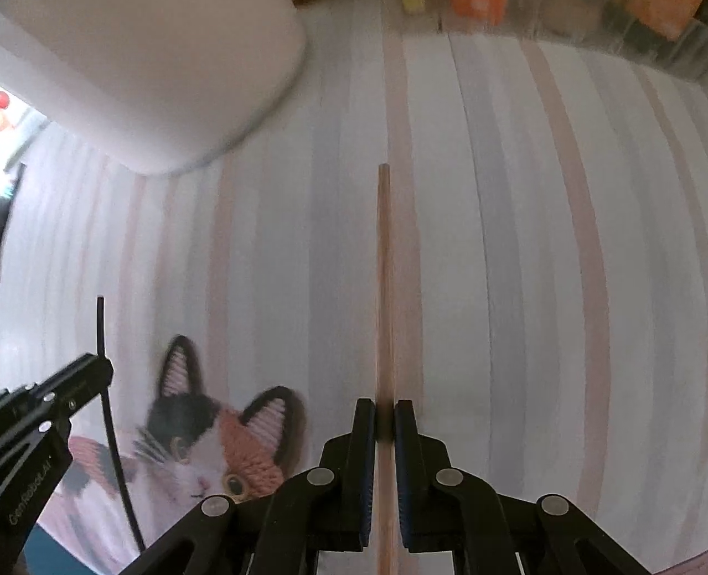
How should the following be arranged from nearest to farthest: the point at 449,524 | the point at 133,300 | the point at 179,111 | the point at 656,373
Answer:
1. the point at 449,524
2. the point at 656,373
3. the point at 179,111
4. the point at 133,300

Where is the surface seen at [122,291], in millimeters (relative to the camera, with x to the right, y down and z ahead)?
(-155, -1, 190)

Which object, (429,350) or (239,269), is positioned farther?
(239,269)

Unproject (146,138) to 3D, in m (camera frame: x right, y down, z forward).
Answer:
(-0.115, -0.084, 0.149)

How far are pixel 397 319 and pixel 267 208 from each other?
87 mm

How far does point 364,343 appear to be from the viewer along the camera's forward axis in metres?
0.146

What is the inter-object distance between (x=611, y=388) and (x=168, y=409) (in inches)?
9.10

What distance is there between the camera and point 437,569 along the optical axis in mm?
119

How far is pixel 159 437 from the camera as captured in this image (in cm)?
16.6

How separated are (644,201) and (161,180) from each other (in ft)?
0.938

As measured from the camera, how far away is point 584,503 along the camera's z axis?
0.356 feet

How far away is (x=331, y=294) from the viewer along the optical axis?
15.4 cm

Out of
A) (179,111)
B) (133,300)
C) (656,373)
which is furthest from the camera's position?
(133,300)

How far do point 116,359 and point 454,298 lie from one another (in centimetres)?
21.0

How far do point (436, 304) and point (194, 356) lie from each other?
127 millimetres

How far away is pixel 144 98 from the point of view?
12.3 cm

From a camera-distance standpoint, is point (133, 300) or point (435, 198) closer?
point (435, 198)

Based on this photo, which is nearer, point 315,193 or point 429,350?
point 429,350

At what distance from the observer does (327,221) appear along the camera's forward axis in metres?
0.160

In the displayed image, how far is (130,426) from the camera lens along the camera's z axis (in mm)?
173

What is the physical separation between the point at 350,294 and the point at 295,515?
0.338 ft

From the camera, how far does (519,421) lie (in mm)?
125

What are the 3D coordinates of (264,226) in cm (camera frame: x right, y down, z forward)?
(-4.6, -3.1, 16.8)
